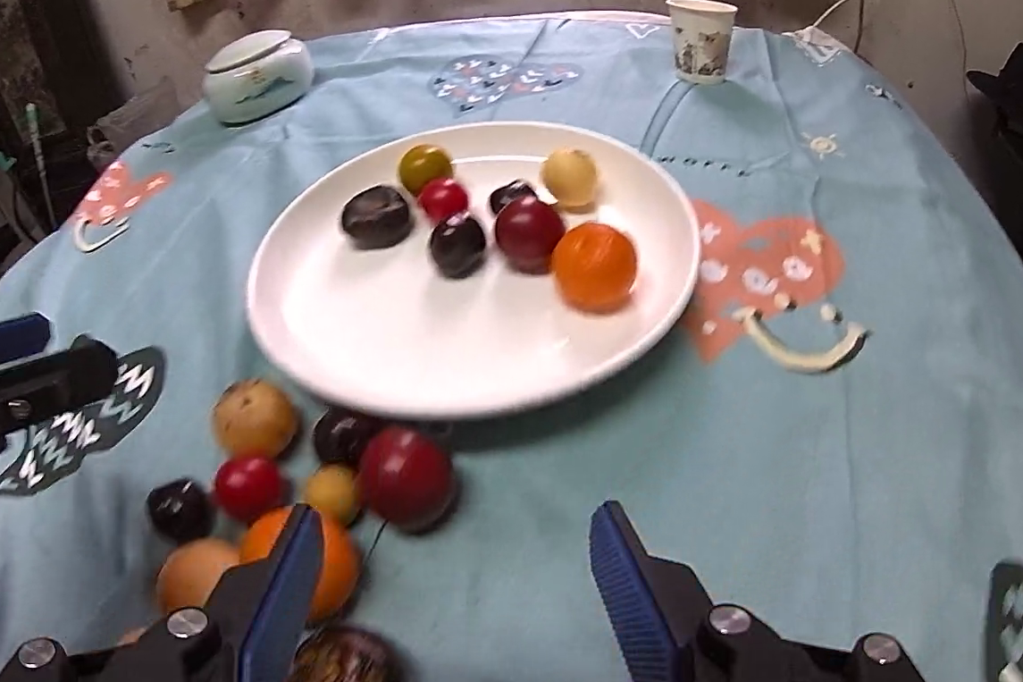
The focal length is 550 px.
In terms of distance to the camera, which is greater: the paper cup at [701, 38] or the white plate at [377, 346]? Tell me briefly.
the paper cup
If you measured from the camera, would the lidded ceramic jar at [256, 77] or the light blue patterned cloth at [825, 506] be closer? Answer in a sentence.
Pretty sure it's the light blue patterned cloth.
narrower than 2 centimetres, the red plum at [406, 476]?
no
What distance separates the red plum at [406, 476] from the camera? Roughly is fine. Tell me briefly.
Looks like 21 centimetres.
